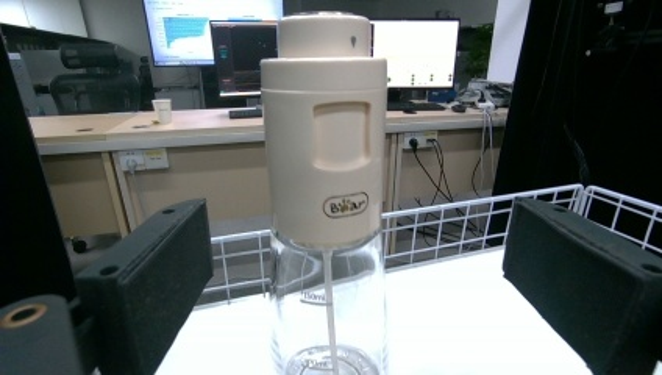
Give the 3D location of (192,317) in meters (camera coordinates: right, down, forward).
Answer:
(-0.094, 0.088, 0.230)

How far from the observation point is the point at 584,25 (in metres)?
1.077

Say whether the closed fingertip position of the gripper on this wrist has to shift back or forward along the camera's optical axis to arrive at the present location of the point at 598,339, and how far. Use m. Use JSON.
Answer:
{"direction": "back", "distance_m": 0.044}

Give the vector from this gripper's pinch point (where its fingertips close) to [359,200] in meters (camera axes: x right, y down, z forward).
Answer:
(0.000, -0.003, 0.004)

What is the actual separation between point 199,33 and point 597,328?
13.385 ft

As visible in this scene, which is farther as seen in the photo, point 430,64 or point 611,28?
point 430,64

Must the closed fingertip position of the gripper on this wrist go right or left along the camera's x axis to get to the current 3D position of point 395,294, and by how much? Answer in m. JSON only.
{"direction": "right", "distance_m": 0.039}

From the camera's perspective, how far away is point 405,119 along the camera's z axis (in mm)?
1528

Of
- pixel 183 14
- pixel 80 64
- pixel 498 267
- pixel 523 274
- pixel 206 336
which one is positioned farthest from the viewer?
pixel 183 14

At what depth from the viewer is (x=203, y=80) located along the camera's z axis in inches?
140.06

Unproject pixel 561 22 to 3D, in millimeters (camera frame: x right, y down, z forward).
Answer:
(765, -549, 1115)

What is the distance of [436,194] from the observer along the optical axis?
169.2 centimetres

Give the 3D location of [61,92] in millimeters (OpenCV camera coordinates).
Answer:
(-1786, -630, 2228)

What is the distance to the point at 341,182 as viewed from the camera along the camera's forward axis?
0.370ft

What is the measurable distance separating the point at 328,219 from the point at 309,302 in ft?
0.114

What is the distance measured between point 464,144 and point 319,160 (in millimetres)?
1656

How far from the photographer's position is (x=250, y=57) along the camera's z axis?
160.1 cm

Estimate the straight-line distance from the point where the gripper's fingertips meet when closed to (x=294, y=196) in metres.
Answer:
0.023

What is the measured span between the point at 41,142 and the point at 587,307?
158.4 centimetres

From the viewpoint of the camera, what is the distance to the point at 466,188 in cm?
171.9

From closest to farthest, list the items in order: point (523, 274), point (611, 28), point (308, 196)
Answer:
point (523, 274)
point (308, 196)
point (611, 28)

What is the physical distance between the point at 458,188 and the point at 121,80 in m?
2.177

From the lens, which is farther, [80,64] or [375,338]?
[80,64]

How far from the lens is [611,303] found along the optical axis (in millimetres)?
66

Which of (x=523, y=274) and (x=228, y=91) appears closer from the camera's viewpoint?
(x=523, y=274)

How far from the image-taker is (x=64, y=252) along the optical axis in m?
1.045

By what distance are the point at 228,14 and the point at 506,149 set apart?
10.561ft
